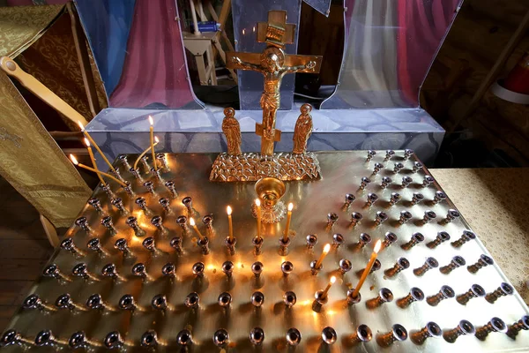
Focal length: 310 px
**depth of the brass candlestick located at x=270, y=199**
Approx. 55.9cm.

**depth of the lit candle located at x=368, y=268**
Approx. 42.2cm.

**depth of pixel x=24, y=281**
Approx. 83.5cm.

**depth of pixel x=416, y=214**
Approx. 58.9cm.

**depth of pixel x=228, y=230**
Approx. 55.7cm.

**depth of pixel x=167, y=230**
Approx. 55.1cm.

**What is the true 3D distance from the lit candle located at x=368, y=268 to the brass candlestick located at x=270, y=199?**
Approx. 20.8cm.

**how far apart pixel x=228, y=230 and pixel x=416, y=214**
Approx. 35.8cm.

